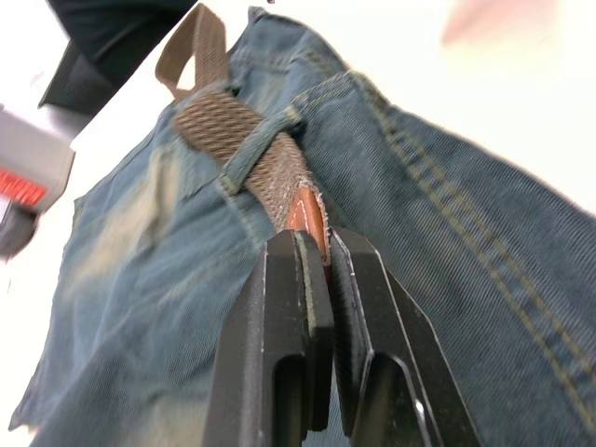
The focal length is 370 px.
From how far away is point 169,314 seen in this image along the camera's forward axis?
0.592 ft

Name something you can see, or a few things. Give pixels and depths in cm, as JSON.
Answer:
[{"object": "belt", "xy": [264, 157], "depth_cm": 15.1}]

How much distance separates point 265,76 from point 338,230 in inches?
7.68

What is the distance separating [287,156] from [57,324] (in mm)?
267

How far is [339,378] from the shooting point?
0.068 m

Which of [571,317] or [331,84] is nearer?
[571,317]

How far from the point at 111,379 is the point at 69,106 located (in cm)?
86.6

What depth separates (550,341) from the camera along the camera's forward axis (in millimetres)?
98

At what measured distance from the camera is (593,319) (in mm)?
94

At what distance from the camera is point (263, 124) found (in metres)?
0.167

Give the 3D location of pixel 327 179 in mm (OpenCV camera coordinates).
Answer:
(12, -18, 154)

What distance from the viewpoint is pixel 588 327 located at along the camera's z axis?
3.69 inches

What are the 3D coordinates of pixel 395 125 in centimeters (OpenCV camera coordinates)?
(4.1, -4.0, 15.3)

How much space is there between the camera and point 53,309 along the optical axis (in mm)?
308

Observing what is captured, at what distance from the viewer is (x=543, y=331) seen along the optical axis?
0.099 metres

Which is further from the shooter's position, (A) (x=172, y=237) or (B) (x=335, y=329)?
(A) (x=172, y=237)

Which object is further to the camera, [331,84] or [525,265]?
[331,84]

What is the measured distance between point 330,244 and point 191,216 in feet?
0.521
